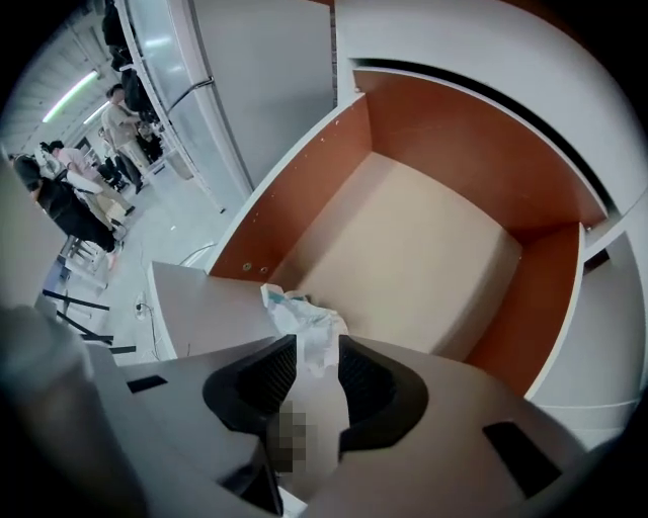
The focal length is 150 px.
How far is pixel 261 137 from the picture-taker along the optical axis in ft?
1.309

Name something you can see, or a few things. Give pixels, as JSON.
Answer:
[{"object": "crumpled white paper", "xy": [306, 322]}, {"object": "drawer floor", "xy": [415, 252]}]

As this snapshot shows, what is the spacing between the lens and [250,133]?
36.7 cm

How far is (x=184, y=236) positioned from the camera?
94.8 centimetres

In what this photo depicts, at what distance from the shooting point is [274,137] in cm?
42.8

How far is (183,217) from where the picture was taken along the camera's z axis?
0.984 m

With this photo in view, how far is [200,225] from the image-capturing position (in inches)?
36.21
